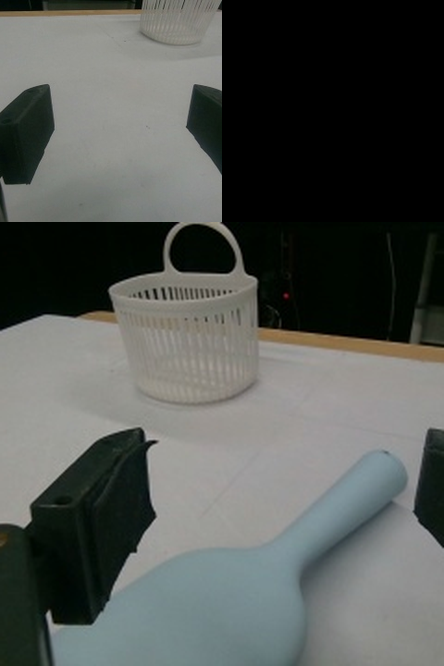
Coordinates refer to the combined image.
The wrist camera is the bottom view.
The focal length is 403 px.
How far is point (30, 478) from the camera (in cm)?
28.5
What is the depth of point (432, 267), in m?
1.425
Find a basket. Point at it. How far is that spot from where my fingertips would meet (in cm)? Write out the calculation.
Where the fingertips would meet: at (282, 474), depth: about 11.2 cm
Basket: at (185, 333), depth: about 31.5 cm
Ahead = object depth - fingertip depth = 31.5 - 11.2 = 20.3 cm
Right of the fingertips: about -5.9 cm
Down from the fingertips: about -9.6 cm
Straight-line distance = sqrt(ahead^2 + right^2 + down^2) = sqrt(20.3^2 + (-5.9)^2 + (-9.6)^2) = 23.2 cm
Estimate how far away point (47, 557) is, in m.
0.069
